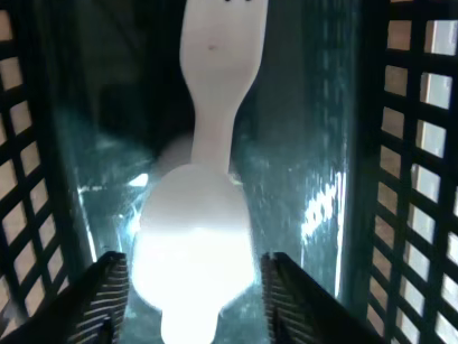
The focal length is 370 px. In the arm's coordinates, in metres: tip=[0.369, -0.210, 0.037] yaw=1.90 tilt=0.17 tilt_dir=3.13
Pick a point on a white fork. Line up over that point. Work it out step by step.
White fork: pixel (224, 24)
Going straight down, the gripper lands at: (187, 271)
Offset right in the picture ≈ 0.013 m
Offset up in the picture ≈ 0.063 m
Picture right, in the arm's axes = (cos(yaw), sin(yaw)) = (cos(1.90), sin(1.90)) = (-0.323, 0.946)
Picture up, in the arm's axes = (-sin(yaw), cos(yaw)) = (-0.946, -0.323)
Move = offset right * picture right + offset up * picture up = 0.013 * (-0.323, 0.946) + 0.063 * (-0.946, -0.323) = (-0.064, -0.008) m
Target = tip + move = (0.369, -0.210) + (-0.064, -0.008) = (0.305, -0.218) m
Length of the move = sqrt((-0.064)^2 + (-0.008)^2) = 0.064 m
Lined up to begin with (within 0.02 m)? 0.064 >= 0.02, so no
